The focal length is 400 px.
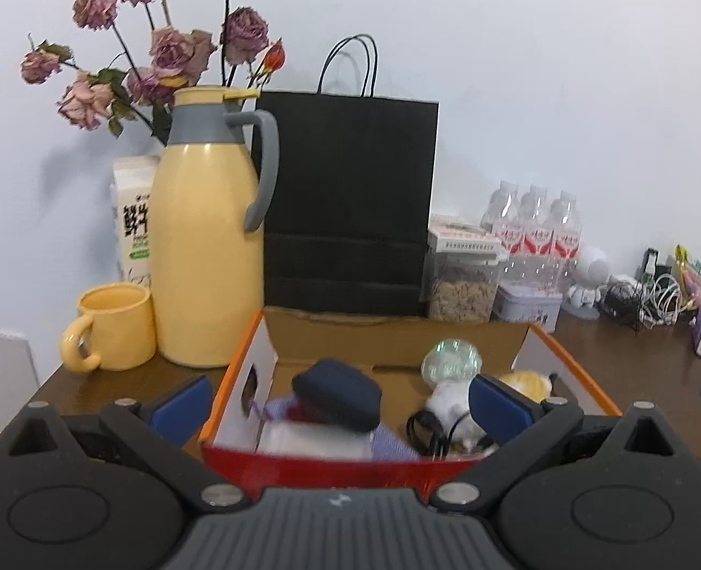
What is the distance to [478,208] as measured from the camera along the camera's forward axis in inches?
26.64

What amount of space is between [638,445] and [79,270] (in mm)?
841

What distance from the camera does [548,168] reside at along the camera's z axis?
2.156 ft

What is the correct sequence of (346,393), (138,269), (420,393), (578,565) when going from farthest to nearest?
(138,269)
(420,393)
(346,393)
(578,565)

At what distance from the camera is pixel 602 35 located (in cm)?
57.1

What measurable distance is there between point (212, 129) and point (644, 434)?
431 mm

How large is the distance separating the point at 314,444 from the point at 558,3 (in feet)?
2.70

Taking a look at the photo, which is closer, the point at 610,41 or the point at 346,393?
the point at 346,393

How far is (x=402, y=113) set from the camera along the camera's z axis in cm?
50.8

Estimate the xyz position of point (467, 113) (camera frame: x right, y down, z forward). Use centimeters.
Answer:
(19.9, -28.9, 62.0)

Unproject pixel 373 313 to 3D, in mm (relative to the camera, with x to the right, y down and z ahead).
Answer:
(33, 41, 594)

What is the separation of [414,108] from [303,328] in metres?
0.32

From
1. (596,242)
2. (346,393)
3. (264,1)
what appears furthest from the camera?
(596,242)

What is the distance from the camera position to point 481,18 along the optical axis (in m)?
0.56

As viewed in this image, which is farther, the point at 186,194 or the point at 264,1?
the point at 264,1

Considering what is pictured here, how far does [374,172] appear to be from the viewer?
0.54 m

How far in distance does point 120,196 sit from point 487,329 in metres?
0.48

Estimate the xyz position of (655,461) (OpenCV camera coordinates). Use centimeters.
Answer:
(6.0, 3.5, 5.7)

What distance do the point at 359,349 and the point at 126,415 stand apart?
0.39 meters

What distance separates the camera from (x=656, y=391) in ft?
1.40

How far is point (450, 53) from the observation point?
0.58m

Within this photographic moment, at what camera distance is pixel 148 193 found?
46.4 cm

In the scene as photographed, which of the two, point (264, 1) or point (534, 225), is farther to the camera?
point (534, 225)
